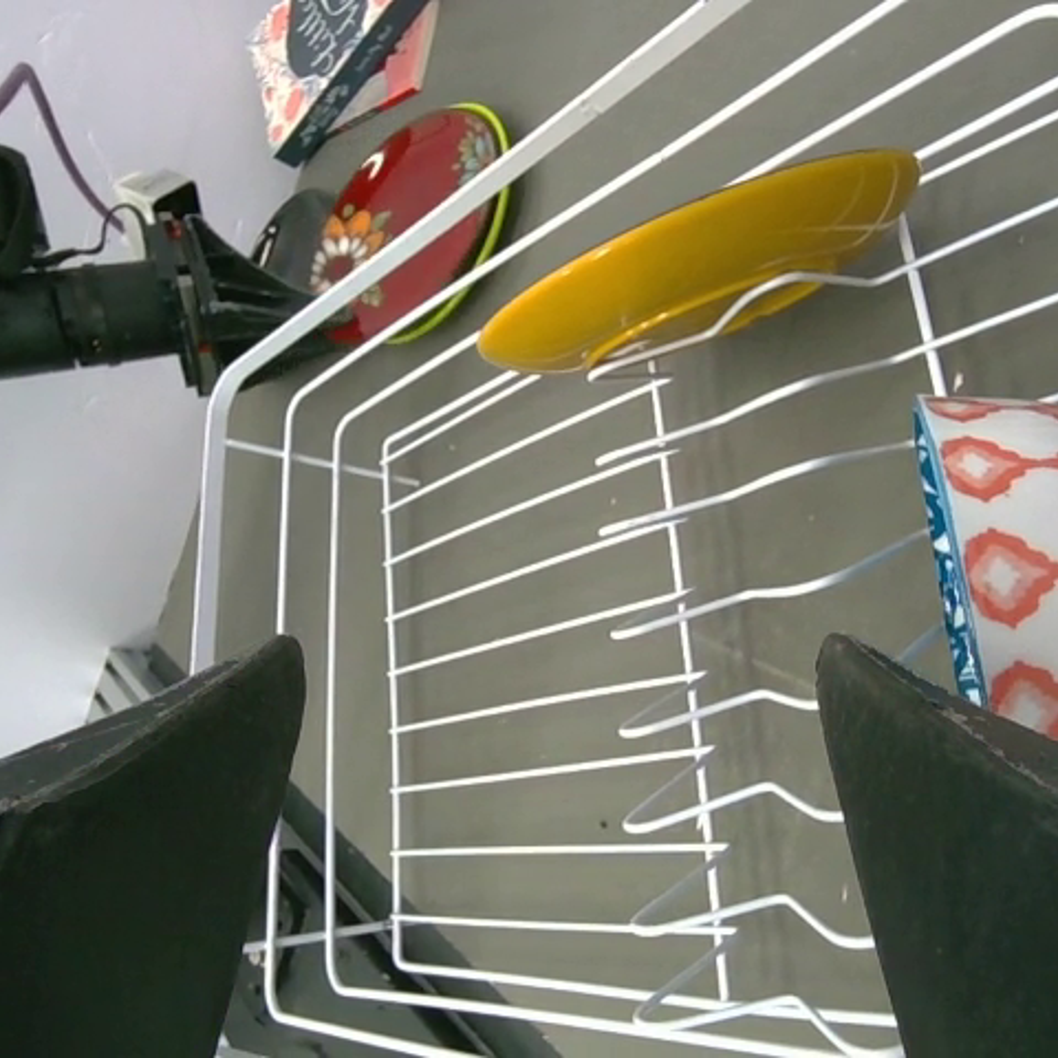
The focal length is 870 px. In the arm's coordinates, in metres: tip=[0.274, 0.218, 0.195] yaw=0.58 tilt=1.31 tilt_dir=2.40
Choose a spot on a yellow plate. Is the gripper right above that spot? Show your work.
Yellow plate: at (657, 285)
Spot straight below the gripper: (942, 737)
Offset right in the picture ≈ -0.019 m
Offset up in the picture ≈ 0.115 m
Picture right, in the arm's axes = (cos(yaw), sin(yaw)) = (cos(0.58), sin(0.58)) = (0.836, 0.548)
Picture up, in the arm's axes = (-sin(yaw), cos(yaw)) = (-0.548, 0.836)
Move = offset right · picture right + offset up · picture up = -0.019 · (0.836, 0.548) + 0.115 · (-0.548, 0.836) = (-0.079, 0.086) m
Target = tip + move = (0.274, 0.218) + (-0.079, 0.086) = (0.195, 0.304) m
Length of the move = √((-0.079)² + 0.086²) = 0.117 m
Lined up (within 0.02 m)? 0.117 ≥ 0.02, so no
